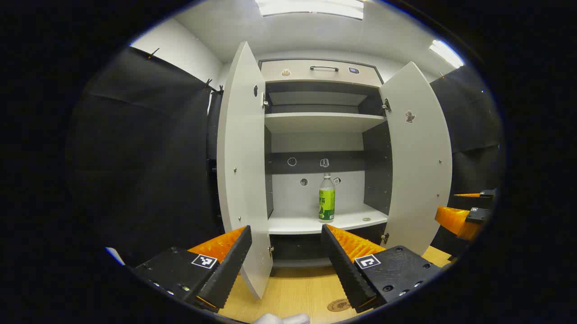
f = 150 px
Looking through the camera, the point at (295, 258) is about 48 cm away.
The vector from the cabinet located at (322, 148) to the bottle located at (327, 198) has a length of 31 cm.
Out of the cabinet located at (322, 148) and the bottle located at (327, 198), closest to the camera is the bottle.
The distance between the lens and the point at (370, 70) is 43 cm.
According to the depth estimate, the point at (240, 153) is 26 cm from the camera.
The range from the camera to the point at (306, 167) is 70 cm.
